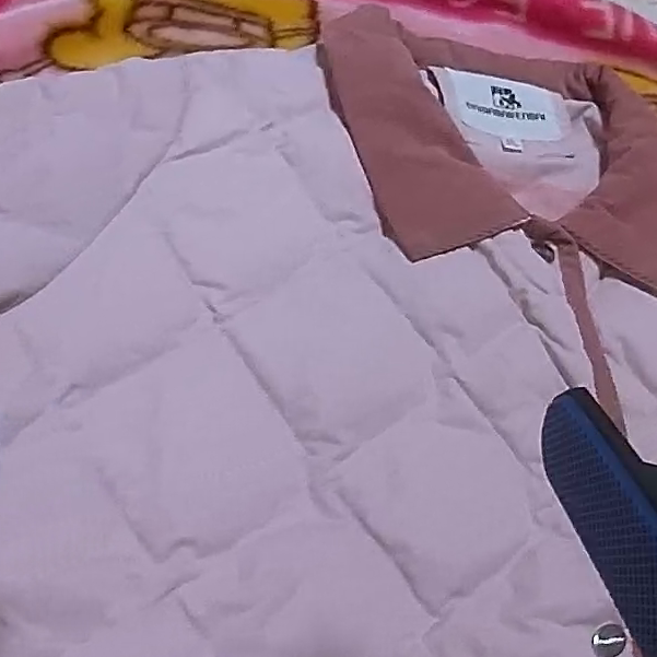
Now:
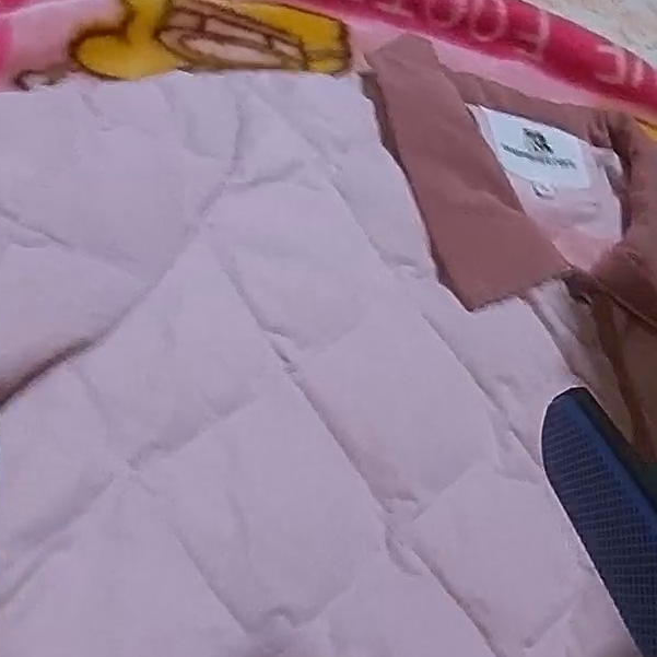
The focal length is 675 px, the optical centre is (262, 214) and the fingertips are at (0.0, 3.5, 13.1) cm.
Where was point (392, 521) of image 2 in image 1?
[314, 464]
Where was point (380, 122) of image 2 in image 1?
[329, 89]
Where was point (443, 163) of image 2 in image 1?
[391, 123]
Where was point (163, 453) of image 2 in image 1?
[86, 392]
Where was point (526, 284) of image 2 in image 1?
[478, 235]
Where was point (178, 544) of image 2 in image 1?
[95, 475]
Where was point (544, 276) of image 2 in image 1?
[500, 226]
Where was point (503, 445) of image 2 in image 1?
[444, 393]
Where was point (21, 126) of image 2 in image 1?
out of view
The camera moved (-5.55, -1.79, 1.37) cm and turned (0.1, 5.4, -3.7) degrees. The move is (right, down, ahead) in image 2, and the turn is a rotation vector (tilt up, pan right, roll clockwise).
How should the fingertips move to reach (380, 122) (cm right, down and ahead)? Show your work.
Same point in image 1: (329, 89)
Lens distortion: small
Without the rotation = (329, 89) rotated by (-0.1, -5.4, 3.7) degrees = (273, 93)
Parallax in x = 273 - 380 = -107 px
Pixels from centre = 273 - 262 = 11 px
Depth = (focal length × move right - pixels from centre × move ahead) / parallax = (675 × (-5.55) - 11 × 1.37) / (-107) = (-3746.25 - 15.07) / (-107) = -3761.32 / (-107) = 35.2 cm
Right of the camera ≈ 6.3 cm
Down from the camera ≈ -4.9 cm
Offset = (right, down, depth) - fingertips = (6.3, -4.9, 35.2) - (0.0, 3.5, 13.1) = (6.3, -8.4, 22.1) cm
Would the fingertips close on that exact spot? no
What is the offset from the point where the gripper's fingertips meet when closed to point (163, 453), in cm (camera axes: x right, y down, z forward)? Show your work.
Same point in image 1: (86, 392)
Lens distortion: noticeable, but triangulation still works here
Without the rotation = (86, 392) rotated by (-0.1, -5.4, 3.7) degrees = (4, 385)
Parallax in x = 4 - 163 = -159 px
Pixels from centre = 4 - 262 = -258 px
Depth = (focal length × move right - pixels from centre × move ahead) / parallax = (675 × (-5.55) - (-258) × 1.37) / (-159) = (-3746.25 - (-353.46)) / (-159) = -3392.79 / (-159) = 21.3 cm
Right of the camera ≈ -3.3 cm
Down from the camera ≈ 8.0 cm
Offset = (right, down, depth) - fingertips = (-3.3, 8.0, 21.3) - (0.0, 3.5, 13.1) = (-3.3, 4.5, 8.2) cm
Would the fingertips close on that exact spot? no
